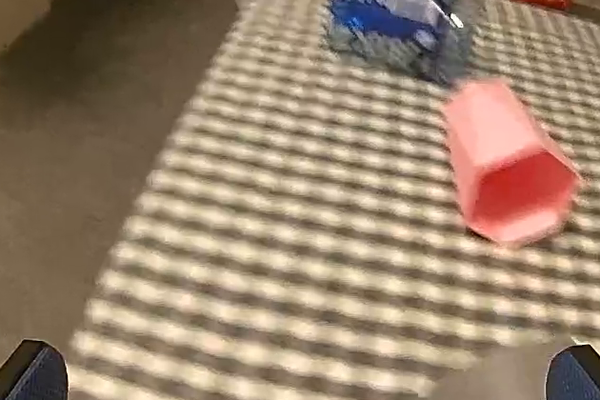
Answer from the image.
grip width for the pink hexagonal cup: 6.1 cm
sensor-to-pink hexagonal cup distance: 30.1 cm
